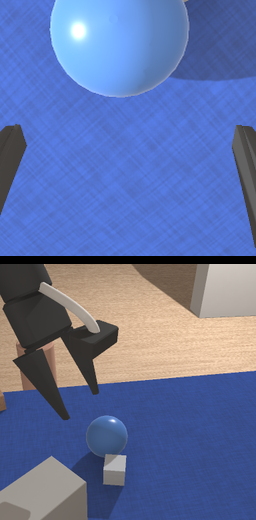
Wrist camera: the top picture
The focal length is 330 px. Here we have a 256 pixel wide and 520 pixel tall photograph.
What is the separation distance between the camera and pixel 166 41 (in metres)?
0.129

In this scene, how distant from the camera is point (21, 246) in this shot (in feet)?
0.712

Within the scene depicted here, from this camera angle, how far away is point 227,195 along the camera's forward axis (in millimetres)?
202

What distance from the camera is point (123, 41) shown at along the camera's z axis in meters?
0.122

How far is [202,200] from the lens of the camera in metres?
0.204

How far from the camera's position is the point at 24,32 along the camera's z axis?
18.7 cm

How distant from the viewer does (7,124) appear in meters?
0.199

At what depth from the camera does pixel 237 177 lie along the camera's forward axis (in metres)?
0.200

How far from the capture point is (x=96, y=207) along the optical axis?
20.8 cm
